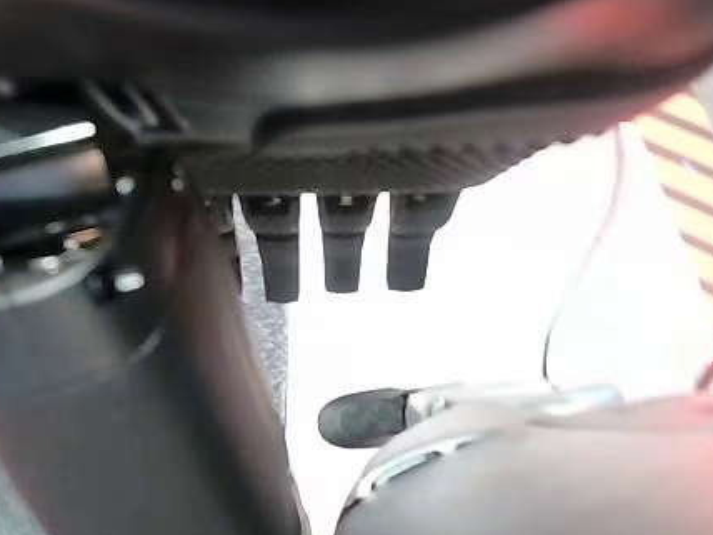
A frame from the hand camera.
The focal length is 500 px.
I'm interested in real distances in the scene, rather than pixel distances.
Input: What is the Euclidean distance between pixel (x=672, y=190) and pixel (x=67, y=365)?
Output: Approximately 31 in
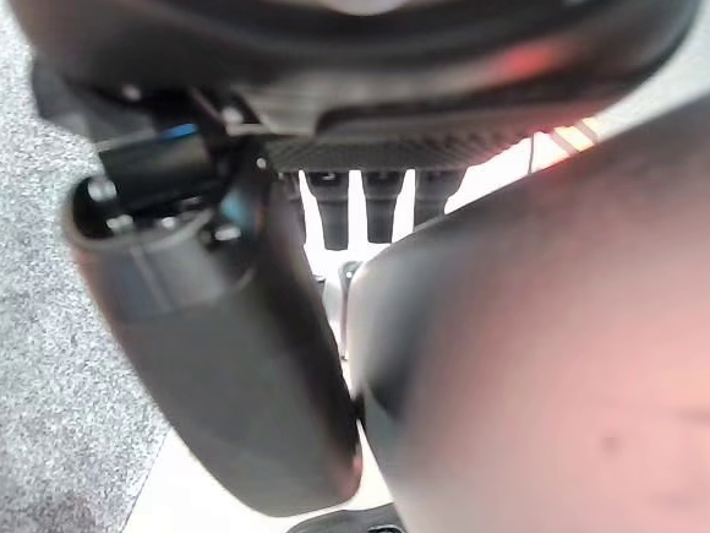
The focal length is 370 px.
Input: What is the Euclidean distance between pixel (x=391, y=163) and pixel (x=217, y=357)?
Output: Approximately 2 in
